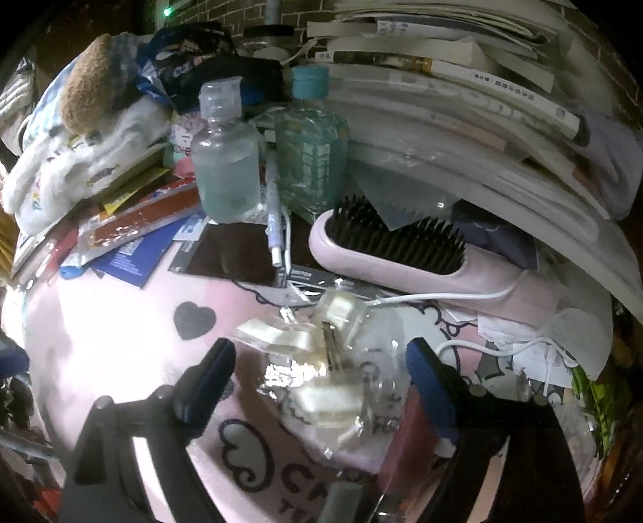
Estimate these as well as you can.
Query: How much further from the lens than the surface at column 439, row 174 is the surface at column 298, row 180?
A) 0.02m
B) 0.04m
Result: B
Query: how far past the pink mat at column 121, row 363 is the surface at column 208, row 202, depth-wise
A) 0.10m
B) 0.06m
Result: B
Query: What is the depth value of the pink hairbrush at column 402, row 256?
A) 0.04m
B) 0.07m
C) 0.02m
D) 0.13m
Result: D
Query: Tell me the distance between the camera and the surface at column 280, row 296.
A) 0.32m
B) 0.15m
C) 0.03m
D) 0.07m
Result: B
